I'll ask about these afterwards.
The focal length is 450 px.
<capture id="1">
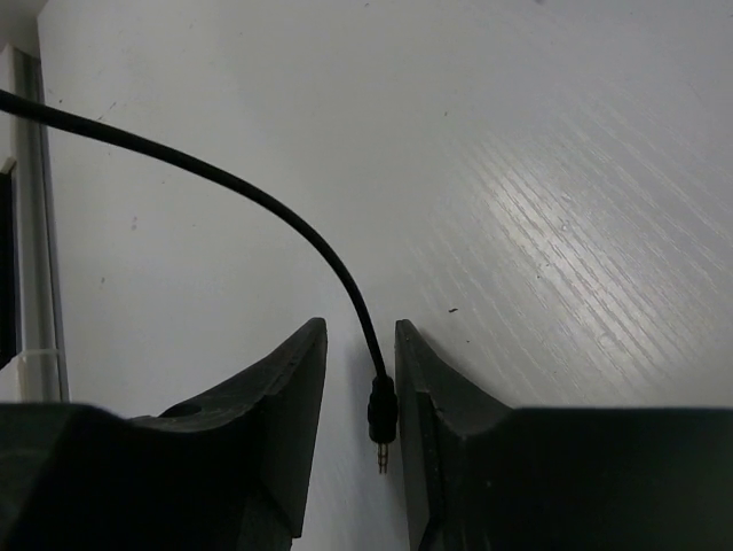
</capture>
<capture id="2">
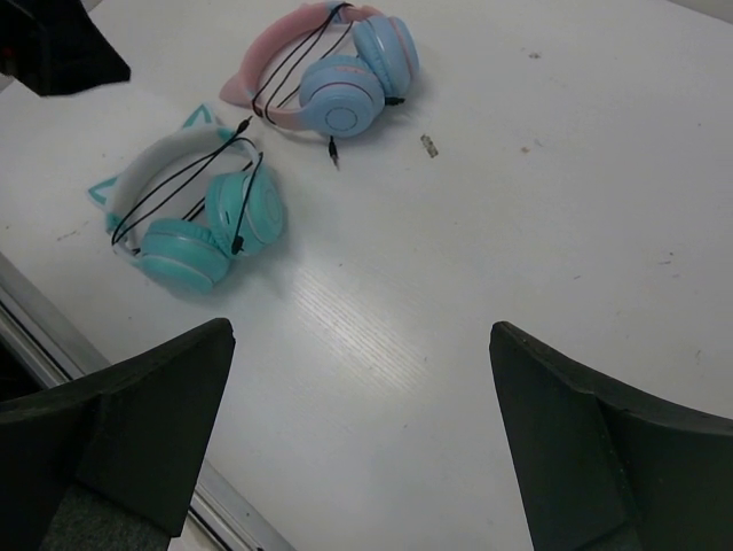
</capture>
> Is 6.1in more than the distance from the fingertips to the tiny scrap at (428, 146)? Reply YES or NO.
NO
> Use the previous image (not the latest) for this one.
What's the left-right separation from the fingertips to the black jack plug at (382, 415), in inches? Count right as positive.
+0.3
